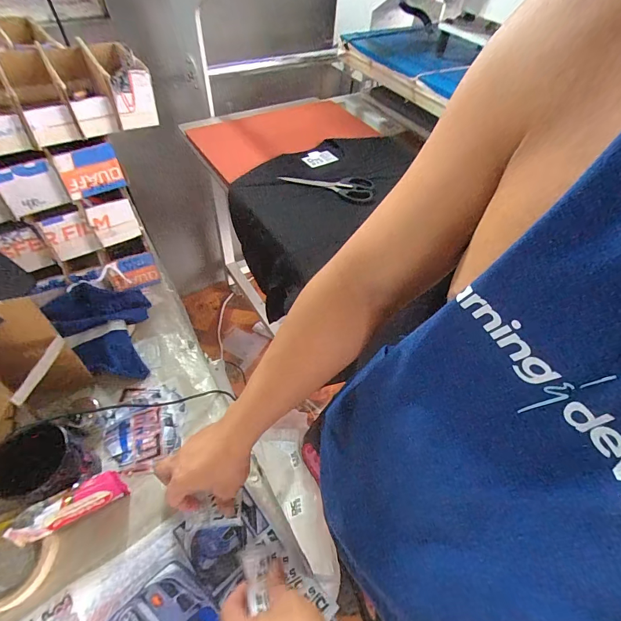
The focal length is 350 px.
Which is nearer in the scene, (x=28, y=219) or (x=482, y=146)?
(x=482, y=146)

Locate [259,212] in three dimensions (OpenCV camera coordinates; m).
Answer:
(-0.093, -0.179, 0.642)

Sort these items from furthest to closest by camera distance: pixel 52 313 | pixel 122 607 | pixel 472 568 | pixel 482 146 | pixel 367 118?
pixel 367 118, pixel 52 313, pixel 122 607, pixel 472 568, pixel 482 146

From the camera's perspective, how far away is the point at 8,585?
0.384 metres

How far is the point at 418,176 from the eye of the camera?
9.94 inches

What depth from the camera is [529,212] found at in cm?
17.4

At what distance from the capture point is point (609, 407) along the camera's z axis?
6.36 inches

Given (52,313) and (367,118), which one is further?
(367,118)

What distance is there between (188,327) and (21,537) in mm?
341

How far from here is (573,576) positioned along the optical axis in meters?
0.180

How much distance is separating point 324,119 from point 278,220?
547mm

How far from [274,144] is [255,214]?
1.474 ft

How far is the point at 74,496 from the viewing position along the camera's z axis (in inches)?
15.73

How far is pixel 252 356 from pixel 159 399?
3.060 ft

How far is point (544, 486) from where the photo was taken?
0.195 meters

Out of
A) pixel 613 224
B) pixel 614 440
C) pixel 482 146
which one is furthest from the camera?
pixel 482 146

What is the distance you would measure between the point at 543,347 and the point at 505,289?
0.034 m

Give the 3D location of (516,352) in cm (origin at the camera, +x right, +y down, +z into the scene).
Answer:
(11.3, 2.3, 19.2)

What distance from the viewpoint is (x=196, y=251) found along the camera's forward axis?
5.411ft

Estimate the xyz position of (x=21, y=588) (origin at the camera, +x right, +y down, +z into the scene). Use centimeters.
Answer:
(-31.6, 30.4, 38.5)

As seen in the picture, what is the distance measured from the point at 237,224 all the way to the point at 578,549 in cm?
60.6

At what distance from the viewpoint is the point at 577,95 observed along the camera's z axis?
157 mm

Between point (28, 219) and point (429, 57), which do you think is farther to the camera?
point (429, 57)
